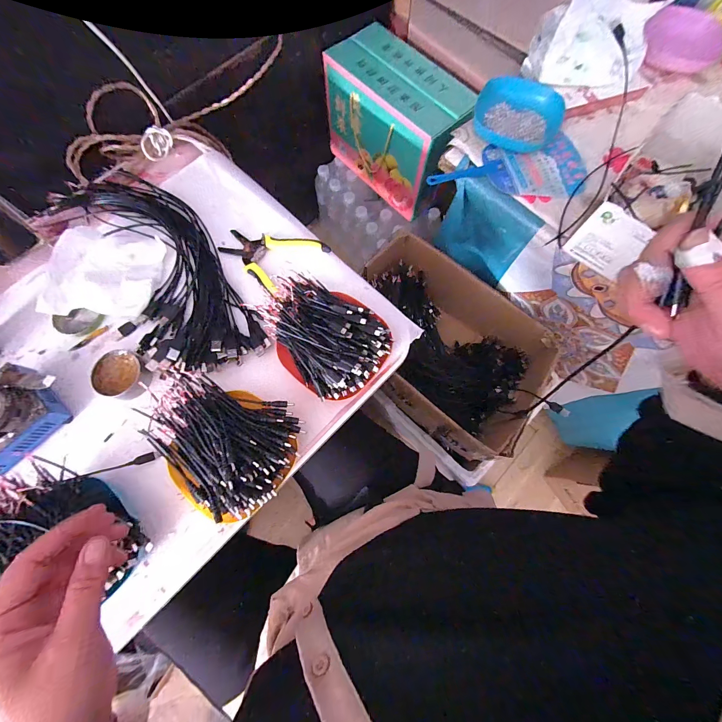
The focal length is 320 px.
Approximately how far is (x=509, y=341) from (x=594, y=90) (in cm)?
46.6

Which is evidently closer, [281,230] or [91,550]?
[91,550]

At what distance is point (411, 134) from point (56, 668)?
846 millimetres

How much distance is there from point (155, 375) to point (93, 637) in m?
0.30

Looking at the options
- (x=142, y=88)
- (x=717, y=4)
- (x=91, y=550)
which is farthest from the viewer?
(x=717, y=4)

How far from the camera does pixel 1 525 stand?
0.34 metres

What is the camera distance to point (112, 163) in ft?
1.78

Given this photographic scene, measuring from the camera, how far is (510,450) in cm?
59.3

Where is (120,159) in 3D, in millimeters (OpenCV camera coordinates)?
(-410, -343, 548)

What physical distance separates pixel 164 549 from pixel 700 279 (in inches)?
21.36

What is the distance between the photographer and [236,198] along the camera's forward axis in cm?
53.1

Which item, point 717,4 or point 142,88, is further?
point 717,4

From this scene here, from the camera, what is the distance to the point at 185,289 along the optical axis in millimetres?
481

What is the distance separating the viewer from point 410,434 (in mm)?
744

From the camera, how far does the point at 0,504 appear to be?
14.12 inches

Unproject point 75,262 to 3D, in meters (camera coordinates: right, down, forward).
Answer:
(-0.417, -0.144, 0.471)

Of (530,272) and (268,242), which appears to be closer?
(268,242)

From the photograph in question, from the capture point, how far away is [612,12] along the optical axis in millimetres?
480

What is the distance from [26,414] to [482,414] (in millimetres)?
770

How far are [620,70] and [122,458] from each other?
3.139ft

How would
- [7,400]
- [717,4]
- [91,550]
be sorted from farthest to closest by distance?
[717,4], [7,400], [91,550]

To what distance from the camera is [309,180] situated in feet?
3.11

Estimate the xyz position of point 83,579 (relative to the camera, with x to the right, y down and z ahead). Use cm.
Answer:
(-18.3, 14.4, 21.2)
